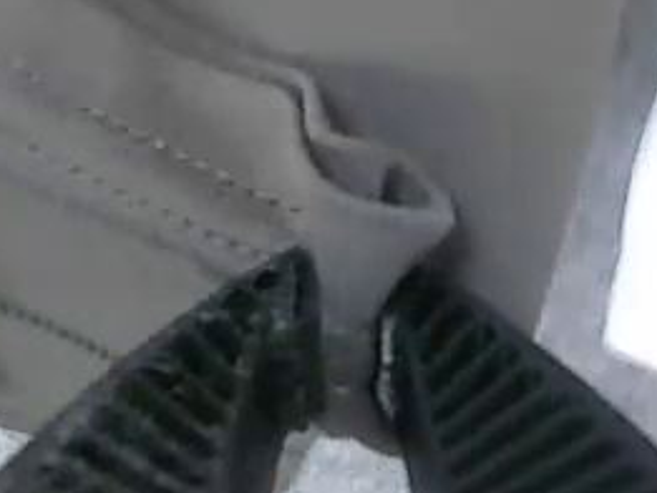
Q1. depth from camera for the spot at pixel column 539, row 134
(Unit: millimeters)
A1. ~180 millimeters.

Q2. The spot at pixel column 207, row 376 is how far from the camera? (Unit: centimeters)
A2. ~11.3 centimeters.

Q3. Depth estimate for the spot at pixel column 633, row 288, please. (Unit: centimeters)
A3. ~18.3 centimeters.

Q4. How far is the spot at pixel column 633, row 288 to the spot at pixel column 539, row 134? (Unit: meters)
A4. ~0.029 meters.

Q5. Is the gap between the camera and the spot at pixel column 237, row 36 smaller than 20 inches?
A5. Yep.

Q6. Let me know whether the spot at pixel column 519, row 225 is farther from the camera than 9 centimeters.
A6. Yep.

